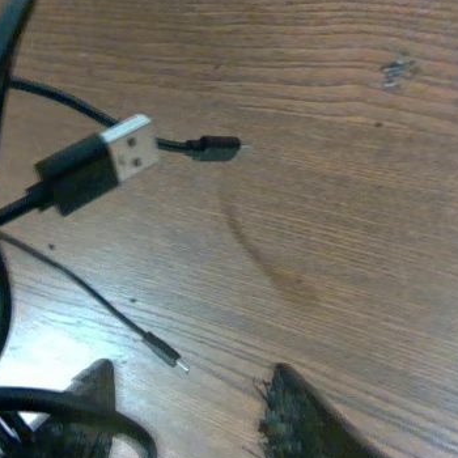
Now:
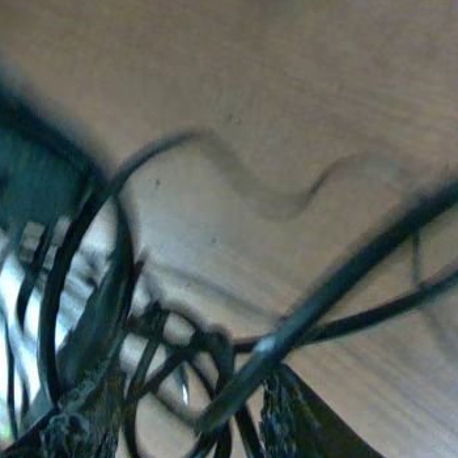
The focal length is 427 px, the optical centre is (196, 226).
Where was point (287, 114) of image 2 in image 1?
[166, 119]
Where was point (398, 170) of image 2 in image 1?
[320, 147]
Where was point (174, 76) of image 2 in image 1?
[30, 115]
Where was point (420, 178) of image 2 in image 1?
[351, 149]
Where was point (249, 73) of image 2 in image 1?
[108, 83]
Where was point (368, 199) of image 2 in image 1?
[296, 195]
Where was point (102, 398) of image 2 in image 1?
on the gripper
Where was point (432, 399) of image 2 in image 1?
out of view
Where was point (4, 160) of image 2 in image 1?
moved
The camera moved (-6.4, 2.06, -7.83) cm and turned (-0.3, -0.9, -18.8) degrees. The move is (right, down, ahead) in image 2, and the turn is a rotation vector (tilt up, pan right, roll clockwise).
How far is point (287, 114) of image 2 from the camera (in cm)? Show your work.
In image 1: (166, 119)
Lens distortion: small
Without the rotation = (166, 119) rotated by (0.3, 0.9, 18.8) degrees = (209, 114)
Disparity in x = 209 - 287 = -78 px
Pixels from centre = 209 - 196 = 13 px
Depth = (focal length * move right - pixels from centre * move ahead) / disparity = (427 * (-6.4) - 13 * (-7.83)) / (-78) = (-2732.8 - (-101.79)) / (-78) = -2631.01 / (-78) = 33.7 cm
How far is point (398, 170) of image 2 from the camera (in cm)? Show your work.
In image 1: (320, 147)
Lens distortion: small
Without the rotation = (320, 147) rotated by (0.3, 0.9, 18.8) degrees = (347, 190)
Disparity in x = 347 - 398 = -51 px
Pixels from centre = 347 - 196 = 151 px
Depth = (focal length * move right - pixels from centre * move ahead) / disparity = (427 * (-6.4) - 151 * (-7.83)) / (-51) = (-2732.8 - (-1182.33)) / (-51) = -1550.47 / (-51) = 30.4 cm
